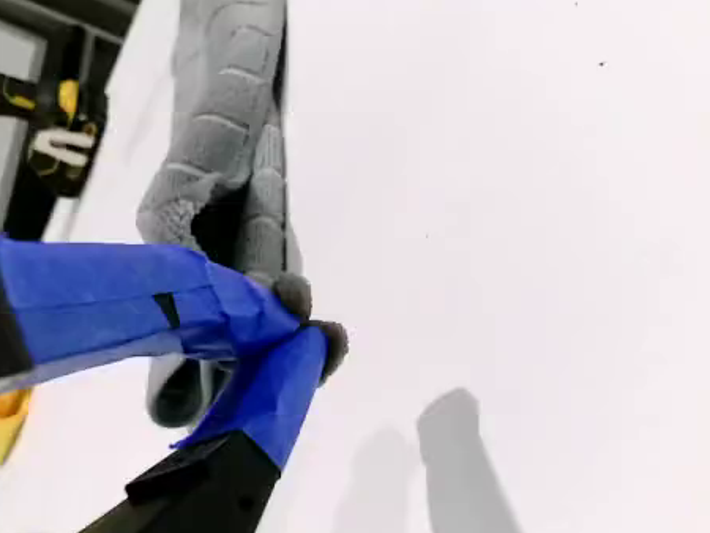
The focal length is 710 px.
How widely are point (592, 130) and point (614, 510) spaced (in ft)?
0.23

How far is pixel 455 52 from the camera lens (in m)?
0.18

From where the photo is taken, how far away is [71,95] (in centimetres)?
62.3

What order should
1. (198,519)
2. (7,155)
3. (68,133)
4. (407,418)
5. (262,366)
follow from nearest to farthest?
(198,519)
(262,366)
(407,418)
(68,133)
(7,155)

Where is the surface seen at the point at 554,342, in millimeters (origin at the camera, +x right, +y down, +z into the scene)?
(37, 14, 132)

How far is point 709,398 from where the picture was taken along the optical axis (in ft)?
0.34

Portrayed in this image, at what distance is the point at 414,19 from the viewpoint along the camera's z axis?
0.20 m

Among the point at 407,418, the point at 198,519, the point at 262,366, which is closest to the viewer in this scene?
the point at 198,519

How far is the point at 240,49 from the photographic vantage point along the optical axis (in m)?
0.29

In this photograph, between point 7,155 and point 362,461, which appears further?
point 7,155

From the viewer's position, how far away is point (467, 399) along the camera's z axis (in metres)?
0.15

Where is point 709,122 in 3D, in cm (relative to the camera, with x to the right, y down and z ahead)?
(5.8, -2.4, 11.6)

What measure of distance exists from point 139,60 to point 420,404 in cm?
48.1

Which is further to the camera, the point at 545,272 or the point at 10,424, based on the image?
the point at 10,424

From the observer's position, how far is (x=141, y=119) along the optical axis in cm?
50.4

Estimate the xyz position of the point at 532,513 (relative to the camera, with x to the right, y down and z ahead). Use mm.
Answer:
(32, 44, 127)

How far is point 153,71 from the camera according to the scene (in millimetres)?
509

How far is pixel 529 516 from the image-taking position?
0.419 ft

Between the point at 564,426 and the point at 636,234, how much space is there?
1.42 inches

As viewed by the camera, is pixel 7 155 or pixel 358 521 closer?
pixel 358 521

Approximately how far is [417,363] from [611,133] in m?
0.07

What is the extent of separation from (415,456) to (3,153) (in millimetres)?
1131

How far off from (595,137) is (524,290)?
33 millimetres
